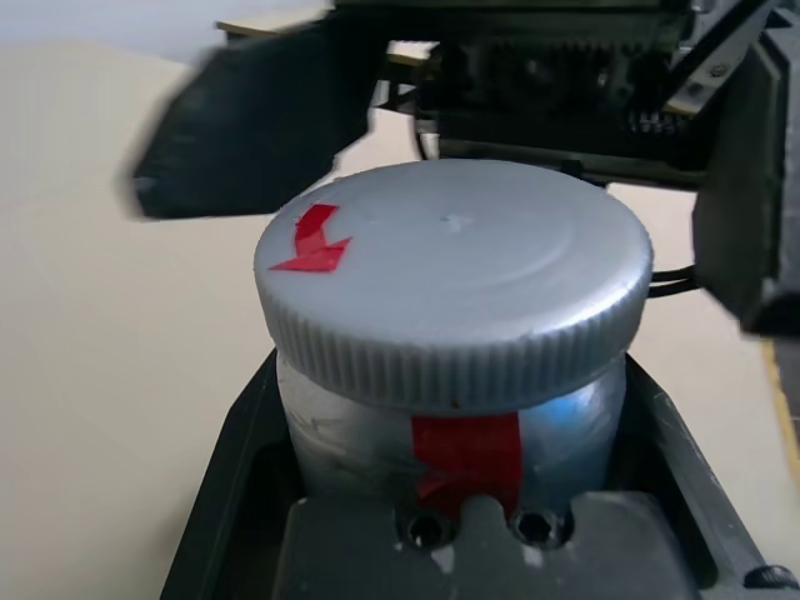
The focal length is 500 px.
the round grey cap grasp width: 54 millimetres
